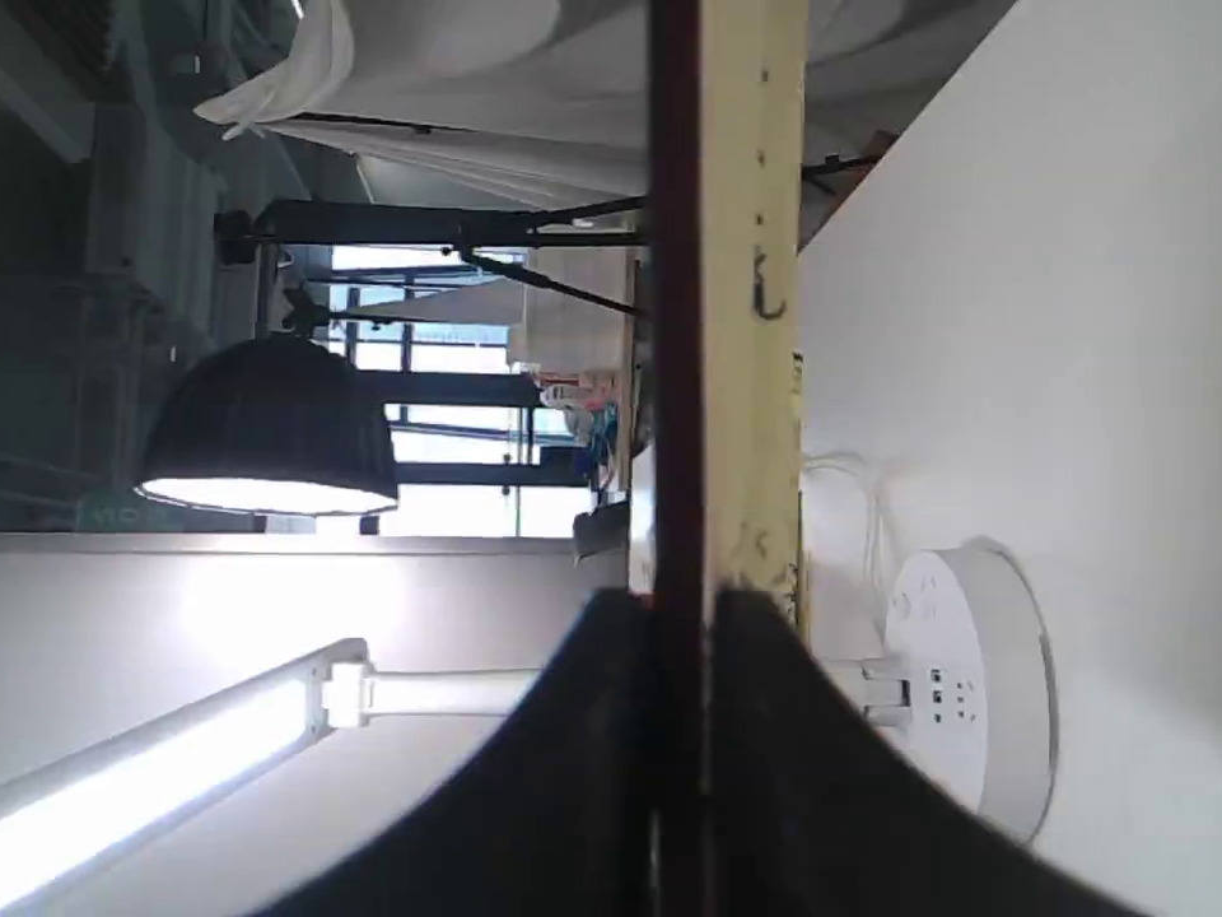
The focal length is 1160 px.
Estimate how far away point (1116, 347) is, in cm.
46.9
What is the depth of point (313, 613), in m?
3.596
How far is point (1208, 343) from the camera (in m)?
0.407
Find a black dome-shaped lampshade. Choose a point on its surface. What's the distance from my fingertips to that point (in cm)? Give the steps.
Where the fingertips would meet: pixel (680, 677), depth: about 12.1 cm
Black dome-shaped lampshade: pixel (266, 443), depth: about 340.3 cm
Forward = object depth - fingertip depth = 340.3 - 12.1 = 328.2 cm
Right of the fingertips: about -120.7 cm
Down from the fingertips: about 11.6 cm
Total distance = sqrt(forward^2 + right^2 + down^2) = sqrt(328.2^2 + (-120.7)^2 + 11.6^2) = 349.9 cm
